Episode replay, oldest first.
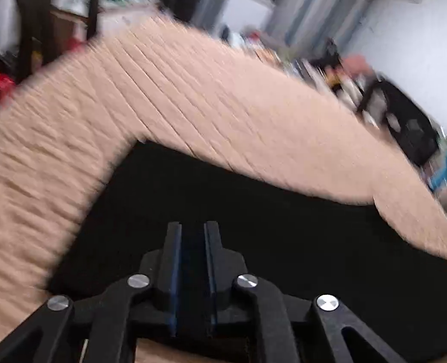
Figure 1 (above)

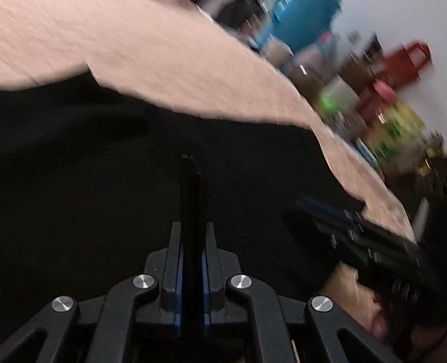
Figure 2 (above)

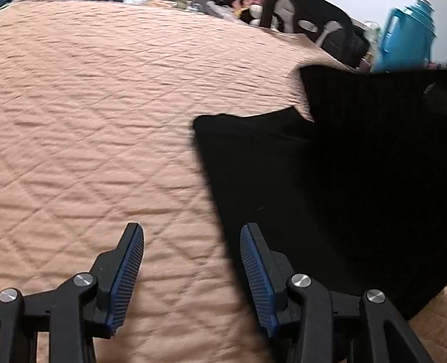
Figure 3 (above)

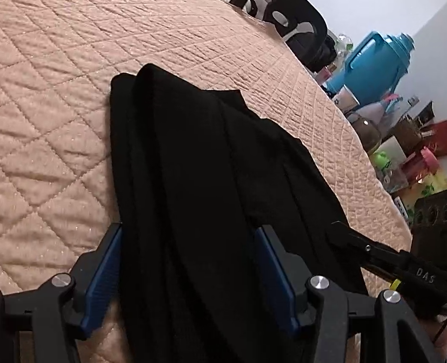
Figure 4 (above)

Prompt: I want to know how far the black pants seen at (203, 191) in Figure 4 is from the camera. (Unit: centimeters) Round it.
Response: 14 cm

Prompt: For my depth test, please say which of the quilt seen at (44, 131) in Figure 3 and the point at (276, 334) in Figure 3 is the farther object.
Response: The quilt seen at (44, 131) in Figure 3

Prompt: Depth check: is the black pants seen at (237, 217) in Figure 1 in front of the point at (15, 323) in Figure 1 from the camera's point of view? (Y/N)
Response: N

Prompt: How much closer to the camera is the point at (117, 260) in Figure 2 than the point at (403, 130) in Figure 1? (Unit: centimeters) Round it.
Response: 69 cm

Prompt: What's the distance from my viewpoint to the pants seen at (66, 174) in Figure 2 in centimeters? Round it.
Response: 14 cm

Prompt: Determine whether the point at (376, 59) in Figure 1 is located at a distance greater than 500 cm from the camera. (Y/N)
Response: N

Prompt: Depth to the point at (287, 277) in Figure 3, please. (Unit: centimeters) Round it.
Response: 8 cm

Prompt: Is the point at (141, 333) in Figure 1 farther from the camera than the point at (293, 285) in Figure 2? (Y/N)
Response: N

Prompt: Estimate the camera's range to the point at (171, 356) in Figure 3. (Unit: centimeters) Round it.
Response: 10 cm

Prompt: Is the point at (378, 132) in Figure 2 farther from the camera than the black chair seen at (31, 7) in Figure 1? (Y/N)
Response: Y

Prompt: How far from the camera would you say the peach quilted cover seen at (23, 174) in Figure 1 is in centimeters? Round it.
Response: 15 cm

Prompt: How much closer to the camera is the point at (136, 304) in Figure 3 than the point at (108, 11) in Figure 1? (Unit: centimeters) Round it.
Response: 135 cm

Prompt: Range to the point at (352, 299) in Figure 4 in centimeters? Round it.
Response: 8 cm

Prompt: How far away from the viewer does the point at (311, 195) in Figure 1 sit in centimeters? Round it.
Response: 31 cm

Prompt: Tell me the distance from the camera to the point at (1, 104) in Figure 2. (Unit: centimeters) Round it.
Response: 13 cm

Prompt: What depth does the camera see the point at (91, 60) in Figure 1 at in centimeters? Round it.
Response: 30 cm

